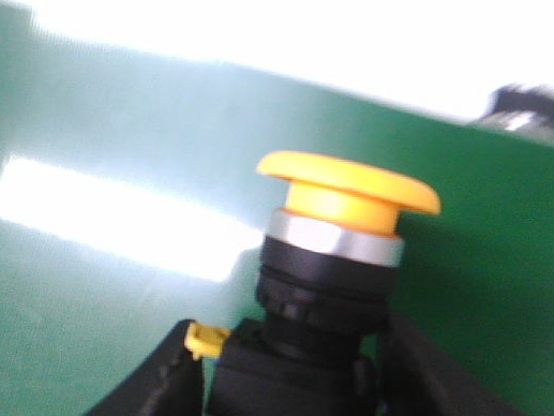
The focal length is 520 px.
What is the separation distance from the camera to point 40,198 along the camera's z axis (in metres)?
0.160

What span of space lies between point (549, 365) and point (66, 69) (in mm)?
169

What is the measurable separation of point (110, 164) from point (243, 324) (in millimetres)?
75

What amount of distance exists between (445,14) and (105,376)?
0.640ft

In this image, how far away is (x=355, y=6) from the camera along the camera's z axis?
230mm

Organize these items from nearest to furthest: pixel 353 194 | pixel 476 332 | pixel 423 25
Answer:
pixel 353 194
pixel 476 332
pixel 423 25

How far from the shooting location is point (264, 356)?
0.098 meters

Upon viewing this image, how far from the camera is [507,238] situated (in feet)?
0.509

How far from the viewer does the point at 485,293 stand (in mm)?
155

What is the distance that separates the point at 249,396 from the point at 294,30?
0.175 metres

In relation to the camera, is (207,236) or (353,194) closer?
(353,194)

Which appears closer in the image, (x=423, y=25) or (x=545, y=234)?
(x=545, y=234)

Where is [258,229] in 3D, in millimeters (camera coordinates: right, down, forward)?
(-5, 7, 158)

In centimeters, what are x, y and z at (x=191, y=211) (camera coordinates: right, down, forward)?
(-2.6, 0.1, 15.9)

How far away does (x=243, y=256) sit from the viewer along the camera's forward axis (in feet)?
0.516

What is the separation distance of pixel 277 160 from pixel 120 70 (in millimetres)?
82

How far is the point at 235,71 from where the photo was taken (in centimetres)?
16.1

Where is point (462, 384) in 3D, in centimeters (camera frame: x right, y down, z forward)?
(3.0, 2.9, 8.5)

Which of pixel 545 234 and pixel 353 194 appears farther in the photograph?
pixel 545 234

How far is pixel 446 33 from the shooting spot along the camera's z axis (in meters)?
0.227

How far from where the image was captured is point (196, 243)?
6.22 inches

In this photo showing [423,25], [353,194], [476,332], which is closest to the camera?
[353,194]

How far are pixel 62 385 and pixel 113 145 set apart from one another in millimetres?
72
